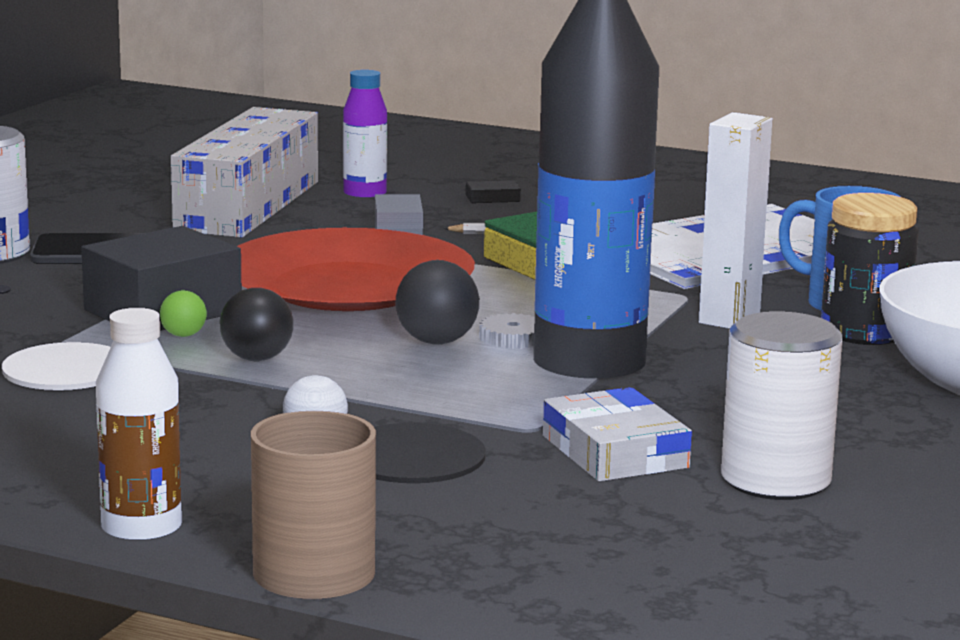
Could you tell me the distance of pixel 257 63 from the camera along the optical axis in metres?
5.27

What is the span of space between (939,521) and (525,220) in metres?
0.62

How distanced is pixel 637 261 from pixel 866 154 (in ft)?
9.33

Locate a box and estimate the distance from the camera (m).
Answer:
(616,434), 1.461 m

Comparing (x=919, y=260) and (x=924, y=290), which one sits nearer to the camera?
(x=924, y=290)

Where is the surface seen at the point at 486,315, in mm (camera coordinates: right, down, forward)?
(5, -4, 1780)

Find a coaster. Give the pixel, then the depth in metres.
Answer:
[56, 366], 1.632 metres

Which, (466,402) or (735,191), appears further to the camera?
(735,191)

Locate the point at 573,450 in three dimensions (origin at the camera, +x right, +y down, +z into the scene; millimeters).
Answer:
(64, 90, 1487)

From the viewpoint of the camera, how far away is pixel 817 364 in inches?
55.19

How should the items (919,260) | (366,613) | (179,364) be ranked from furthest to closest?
1. (919,260)
2. (179,364)
3. (366,613)

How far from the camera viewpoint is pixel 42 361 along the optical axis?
1642 millimetres

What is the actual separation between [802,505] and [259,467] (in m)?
0.38

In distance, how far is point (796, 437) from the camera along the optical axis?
4.640ft

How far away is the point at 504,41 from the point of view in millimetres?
4840

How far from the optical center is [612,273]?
63.61 inches

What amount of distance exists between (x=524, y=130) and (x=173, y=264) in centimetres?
77.1

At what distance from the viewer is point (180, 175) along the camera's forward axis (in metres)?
1.99

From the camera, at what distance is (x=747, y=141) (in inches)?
67.48
